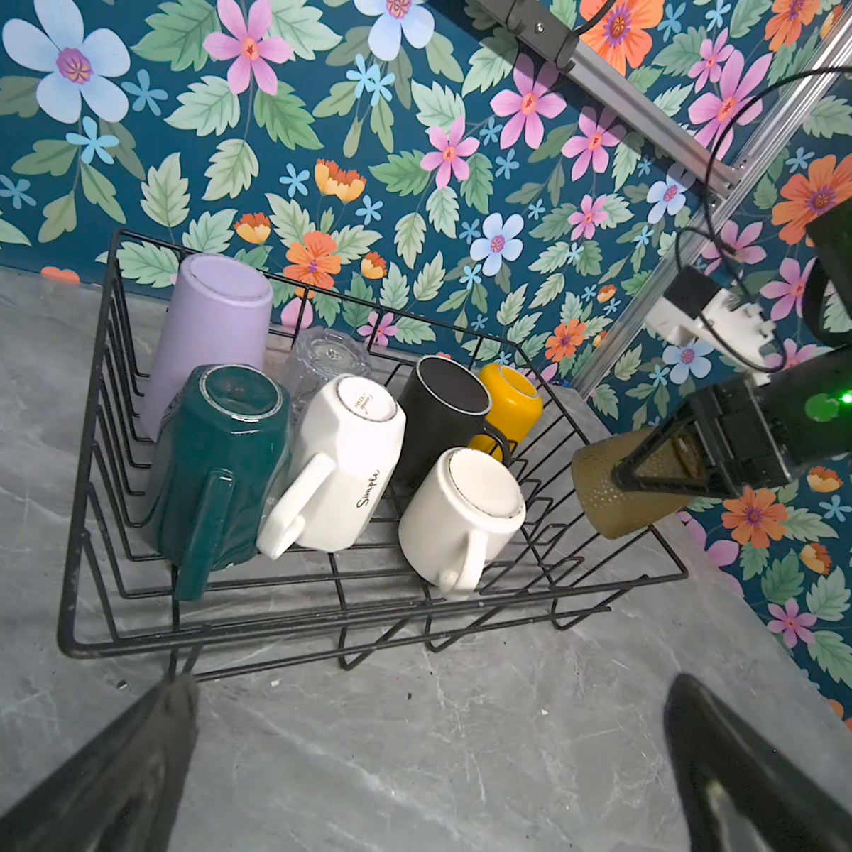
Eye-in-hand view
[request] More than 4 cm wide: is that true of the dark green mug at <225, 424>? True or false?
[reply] true
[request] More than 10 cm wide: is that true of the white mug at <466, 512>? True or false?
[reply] false
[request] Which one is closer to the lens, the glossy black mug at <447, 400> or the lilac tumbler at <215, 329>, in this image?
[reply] the lilac tumbler
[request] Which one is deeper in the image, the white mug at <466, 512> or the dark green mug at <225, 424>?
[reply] the white mug
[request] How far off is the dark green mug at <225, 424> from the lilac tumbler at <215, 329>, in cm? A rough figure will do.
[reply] approximately 9 cm
